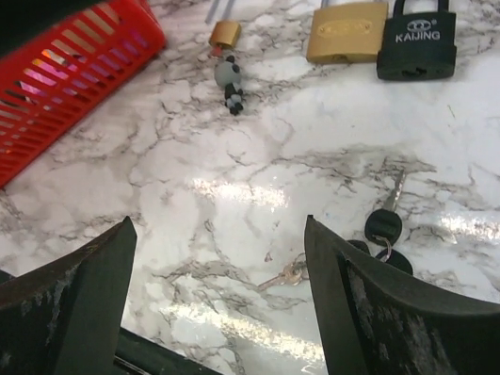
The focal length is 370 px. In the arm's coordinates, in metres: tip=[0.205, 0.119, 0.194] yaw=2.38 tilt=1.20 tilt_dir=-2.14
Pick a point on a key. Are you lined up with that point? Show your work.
Key: pixel (383, 223)
Spot straight below the gripper: (324, 256)
Gap right in the image ~ 0.049 m
Gap up in the image ~ 0.022 m
Image right, in the arm's axes = (cos(yaw), sin(yaw)) = (cos(2.38), sin(2.38)) = (-0.724, 0.690)
Image up, in the arm's axes = (-sin(yaw), cos(yaw)) = (-0.690, -0.724)
Move = gap right * image right + gap up * image up = 0.049 * (-0.724, 0.690) + 0.022 * (-0.690, -0.724) = (-0.051, 0.018) m
New position = tip + move = (0.205, 0.119) + (-0.051, 0.018) = (0.154, 0.137) m
Length of the move = sqrt((-0.051)**2 + 0.018**2) = 0.054 m
Lined up (within 0.02 m)? 0.054 >= 0.02, so no
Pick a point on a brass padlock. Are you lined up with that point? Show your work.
Brass padlock: pixel (347, 30)
Spot straight below the gripper: (324, 256)
Gap right in the image ~ 0.041 m
Gap up in the image ~ 0.192 m
Image right, in the arm's axes = (cos(yaw), sin(yaw)) = (cos(2.38), sin(2.38)) = (-0.724, 0.690)
Image up, in the arm's axes = (-sin(yaw), cos(yaw)) = (-0.690, -0.724)
Move = gap right * image right + gap up * image up = 0.041 * (-0.724, 0.690) + 0.192 * (-0.690, -0.724) = (-0.162, -0.111) m
New position = tip + move = (0.205, 0.119) + (-0.162, -0.111) = (0.043, 0.008) m
Length of the move = sqrt((-0.162)**2 + (-0.111)**2) = 0.196 m
Lined up (within 0.02 m)? 0.196 >= 0.02, so no
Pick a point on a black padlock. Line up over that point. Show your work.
Black padlock: pixel (418, 50)
Spot straight below the gripper: (324, 256)
Gap right in the image ~ 0.091 m
Gap up in the image ~ 0.151 m
Image right, in the arm's axes = (cos(yaw), sin(yaw)) = (cos(2.38), sin(2.38)) = (-0.724, 0.690)
Image up, in the arm's axes = (-sin(yaw), cos(yaw)) = (-0.690, -0.724)
Move = gap right * image right + gap up * image up = 0.091 * (-0.724, 0.690) + 0.151 * (-0.690, -0.724) = (-0.170, -0.047) m
New position = tip + move = (0.205, 0.119) + (-0.170, -0.047) = (0.035, 0.072) m
Length of the move = sqrt((-0.170)**2 + (-0.047)**2) = 0.176 m
Already lined up (within 0.02 m)? 0.176 >= 0.02, so no
